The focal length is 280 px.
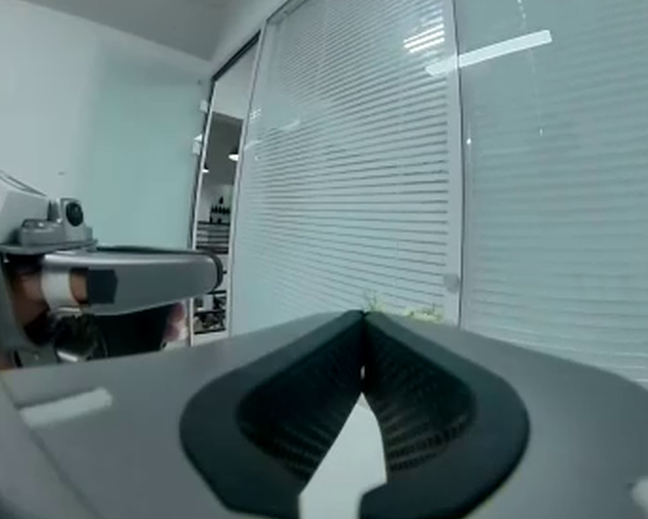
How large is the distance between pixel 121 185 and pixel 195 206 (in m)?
0.559

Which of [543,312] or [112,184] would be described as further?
[112,184]

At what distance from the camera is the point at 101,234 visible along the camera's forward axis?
5.797 ft

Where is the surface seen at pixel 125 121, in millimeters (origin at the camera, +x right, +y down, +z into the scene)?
(-1487, -895, 1734)

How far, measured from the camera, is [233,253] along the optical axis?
1394 mm

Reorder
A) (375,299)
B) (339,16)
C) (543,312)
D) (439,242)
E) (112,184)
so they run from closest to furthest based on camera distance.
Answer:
(543,312)
(439,242)
(375,299)
(339,16)
(112,184)

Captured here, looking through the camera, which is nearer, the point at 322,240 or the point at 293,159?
the point at 322,240

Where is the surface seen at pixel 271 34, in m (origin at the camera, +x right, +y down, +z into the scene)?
(-0.343, -1.227, 1.274)

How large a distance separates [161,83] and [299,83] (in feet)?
5.162

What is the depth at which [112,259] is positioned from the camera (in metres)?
0.143

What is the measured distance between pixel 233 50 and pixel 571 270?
2.199 meters

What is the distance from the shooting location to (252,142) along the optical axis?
1.305 m

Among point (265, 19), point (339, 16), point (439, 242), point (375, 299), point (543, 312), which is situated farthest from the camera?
point (265, 19)

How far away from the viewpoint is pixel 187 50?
1.912 m

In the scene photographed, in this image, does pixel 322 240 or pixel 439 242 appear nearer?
pixel 439 242

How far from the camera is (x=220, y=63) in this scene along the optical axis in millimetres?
1845

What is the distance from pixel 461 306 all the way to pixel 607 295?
266 millimetres

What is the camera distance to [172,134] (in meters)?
1.956

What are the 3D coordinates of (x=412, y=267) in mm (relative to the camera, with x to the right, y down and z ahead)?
(199, 22, 638)

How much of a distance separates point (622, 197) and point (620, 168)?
47 millimetres

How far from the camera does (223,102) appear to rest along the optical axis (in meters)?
2.271

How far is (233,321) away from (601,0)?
167.1 centimetres

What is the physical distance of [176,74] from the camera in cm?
188.5
